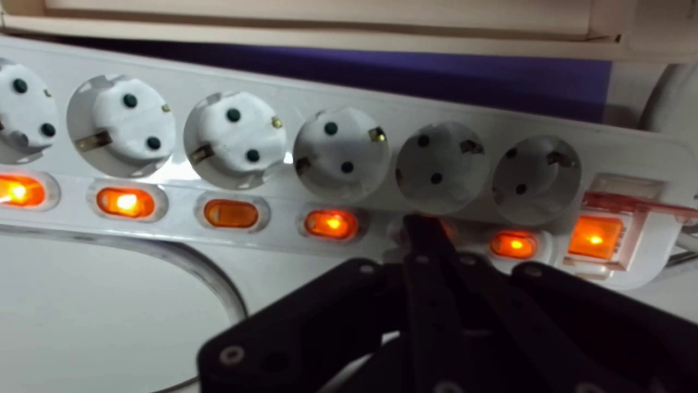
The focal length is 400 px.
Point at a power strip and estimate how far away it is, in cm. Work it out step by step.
Pixel: (194, 134)
Edge pixels: (328, 255), (352, 89)
Size in the image = √((352 − 328)² + (255 − 89)²) = 168 px
Real size ≈ 7.5 cm
Depth = focal length × real size / size in the image = 400 × 7.5 / 168 = 17.9 cm
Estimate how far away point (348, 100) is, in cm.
15.6
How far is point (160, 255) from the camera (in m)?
0.208
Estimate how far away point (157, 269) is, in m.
0.213
